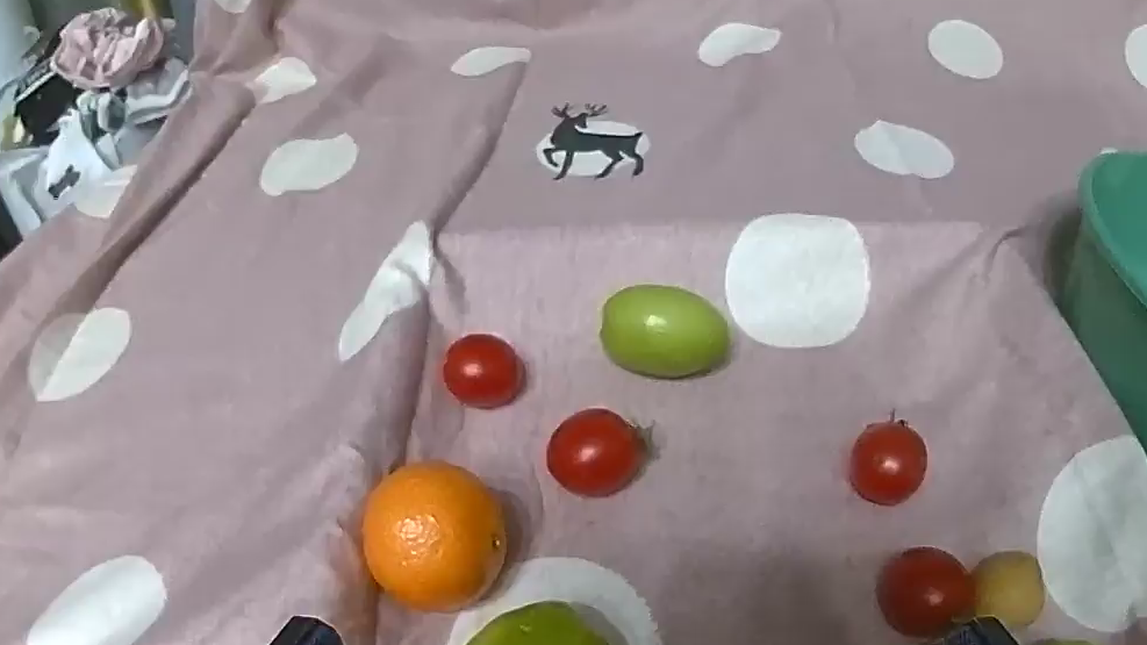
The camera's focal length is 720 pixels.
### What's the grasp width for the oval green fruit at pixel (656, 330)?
3.6 cm

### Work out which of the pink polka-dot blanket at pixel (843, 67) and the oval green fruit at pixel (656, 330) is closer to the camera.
The oval green fruit

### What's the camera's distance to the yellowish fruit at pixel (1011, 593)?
19.7 cm

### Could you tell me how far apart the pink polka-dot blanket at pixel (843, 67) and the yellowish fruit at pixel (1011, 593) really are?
42.9 cm

